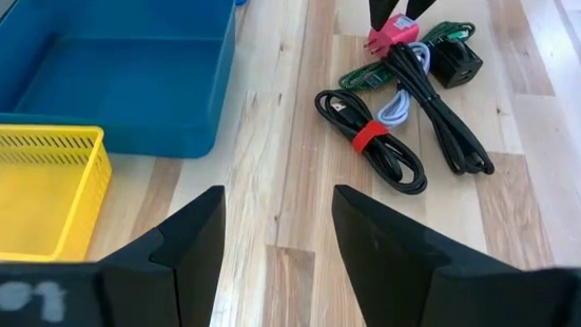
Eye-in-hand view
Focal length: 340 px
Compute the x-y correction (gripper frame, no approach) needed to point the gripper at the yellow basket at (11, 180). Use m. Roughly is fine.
left by 0.25 metres; down by 0.09 metres

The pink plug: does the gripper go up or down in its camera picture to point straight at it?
up

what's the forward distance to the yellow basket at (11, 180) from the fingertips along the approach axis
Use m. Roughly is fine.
approximately 0.20 metres

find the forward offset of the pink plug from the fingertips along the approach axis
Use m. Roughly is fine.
approximately 0.28 metres

